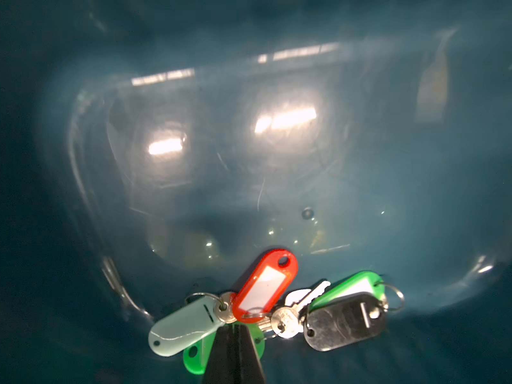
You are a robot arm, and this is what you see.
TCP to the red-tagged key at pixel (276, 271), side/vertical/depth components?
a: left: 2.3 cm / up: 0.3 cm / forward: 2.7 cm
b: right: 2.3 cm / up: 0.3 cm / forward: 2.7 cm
b
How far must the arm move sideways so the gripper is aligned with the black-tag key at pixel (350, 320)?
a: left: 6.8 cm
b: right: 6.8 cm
b
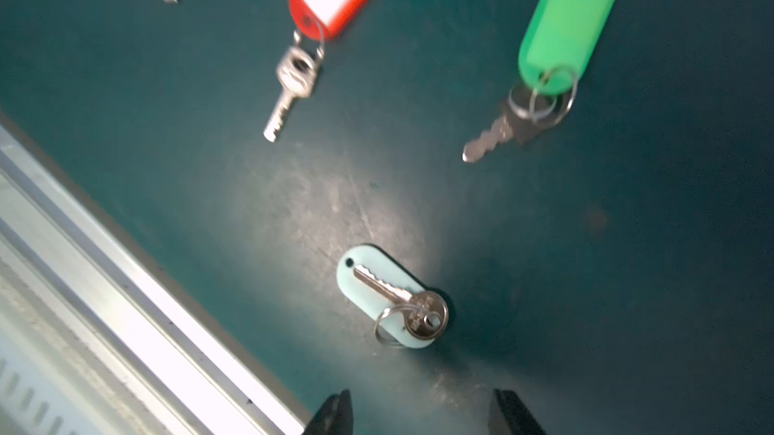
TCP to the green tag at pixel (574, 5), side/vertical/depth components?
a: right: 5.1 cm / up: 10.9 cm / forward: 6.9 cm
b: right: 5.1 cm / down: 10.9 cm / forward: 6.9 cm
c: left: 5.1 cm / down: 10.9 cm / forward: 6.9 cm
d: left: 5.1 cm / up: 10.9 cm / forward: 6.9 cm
a
